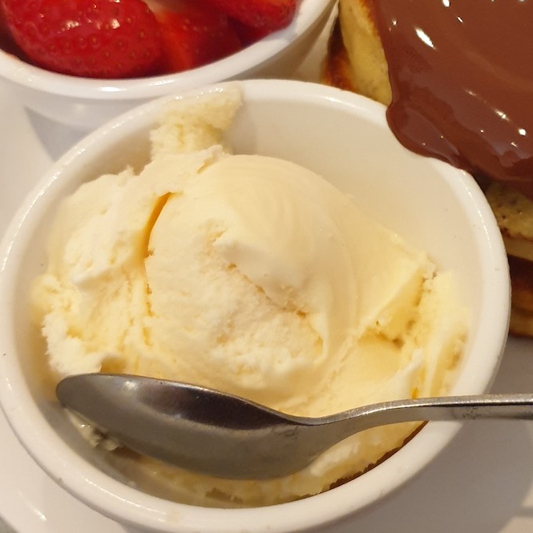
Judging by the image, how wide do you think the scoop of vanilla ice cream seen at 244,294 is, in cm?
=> roughly 7.3 cm
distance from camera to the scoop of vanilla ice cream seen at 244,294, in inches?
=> Somewhere near 8.0 in.
